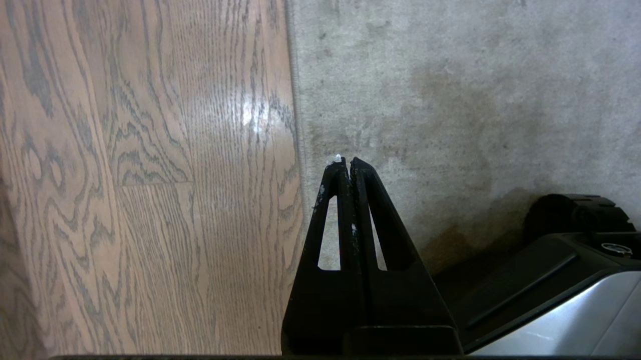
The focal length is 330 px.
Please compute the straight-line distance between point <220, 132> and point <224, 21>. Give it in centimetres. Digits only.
14.8
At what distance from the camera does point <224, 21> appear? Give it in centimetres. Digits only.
44.0
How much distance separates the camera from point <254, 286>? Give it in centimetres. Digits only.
53.8
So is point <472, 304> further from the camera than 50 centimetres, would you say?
no
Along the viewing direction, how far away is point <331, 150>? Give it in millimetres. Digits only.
476
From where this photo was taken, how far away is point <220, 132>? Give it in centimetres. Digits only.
47.6
